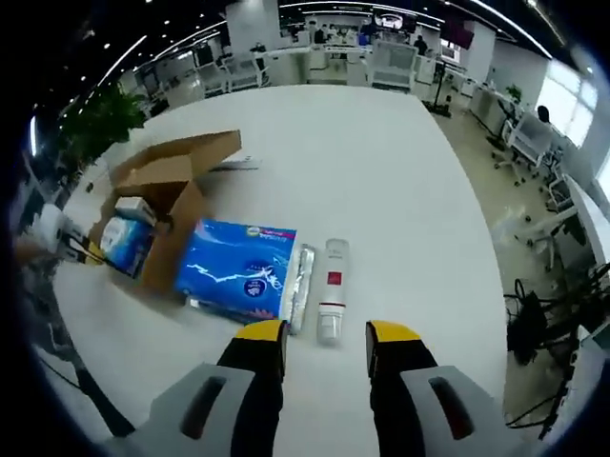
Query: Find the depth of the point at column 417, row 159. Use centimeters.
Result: 39.2
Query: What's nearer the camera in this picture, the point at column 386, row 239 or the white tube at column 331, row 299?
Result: white tube at column 331, row 299
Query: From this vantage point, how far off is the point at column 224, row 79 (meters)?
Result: 2.022
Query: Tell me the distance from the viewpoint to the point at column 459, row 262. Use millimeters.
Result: 257
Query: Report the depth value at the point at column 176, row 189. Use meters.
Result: 0.244
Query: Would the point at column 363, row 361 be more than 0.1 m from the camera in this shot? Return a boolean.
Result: true
